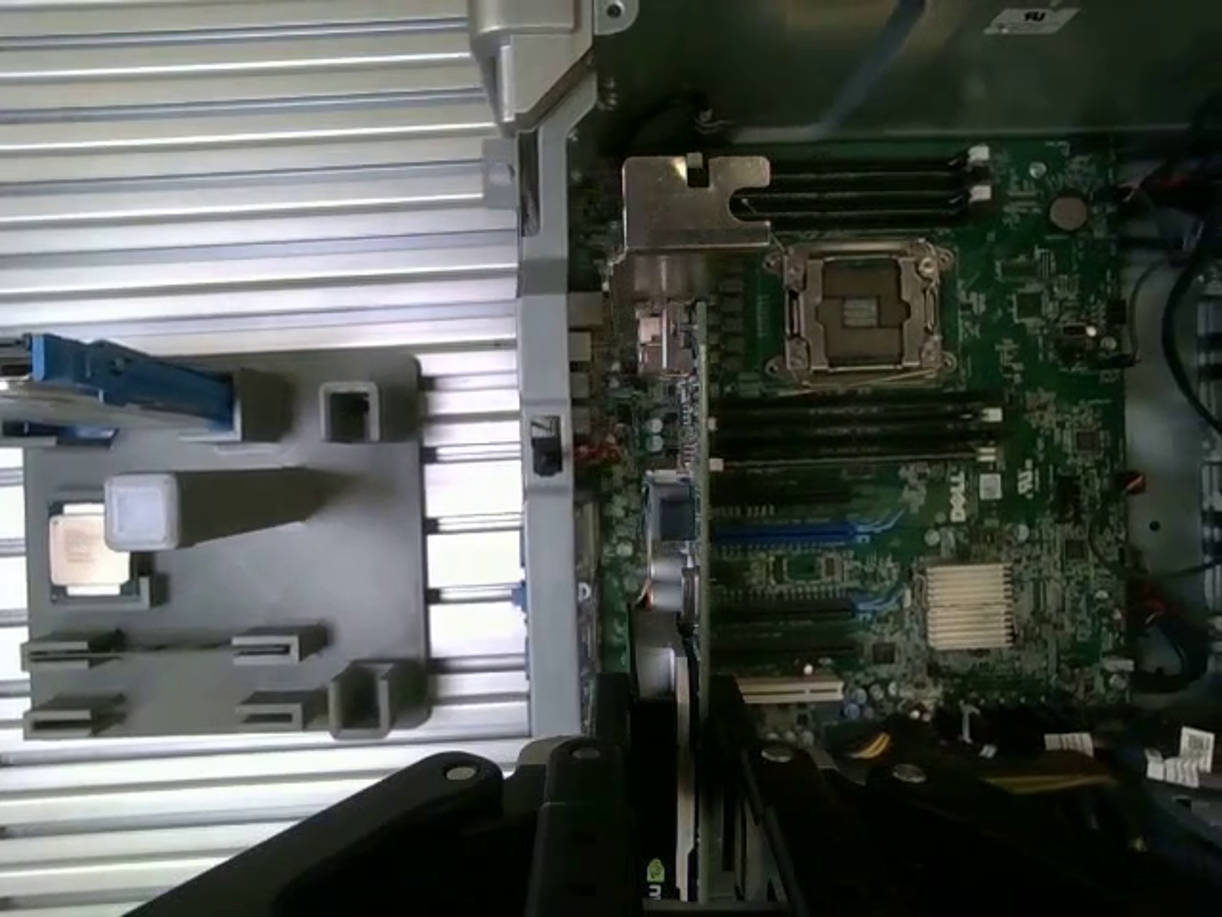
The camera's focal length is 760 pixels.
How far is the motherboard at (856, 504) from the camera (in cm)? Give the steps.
Actual size ~ 30.2 cm
Edge pixels: (846, 143), (863, 718)
Apparent size = sqrt((863 - 846)**2 + (718 - 143)**2) = 575 px
Distance from the camera = focal length * actual size / apparent size = 760 * 30.2 / 575 = 39.9 cm
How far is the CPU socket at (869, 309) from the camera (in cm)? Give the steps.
Actual size ~ 8.0 cm
Edge pixels: (787, 309), (938, 309)
Apparent size = 938 - 787 = 151 px
Distance from the camera = focal length * actual size / apparent size = 760 * 8.0 / 151 = 40.3 cm
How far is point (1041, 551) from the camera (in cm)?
40.3
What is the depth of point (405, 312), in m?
0.418
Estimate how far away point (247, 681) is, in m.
0.411
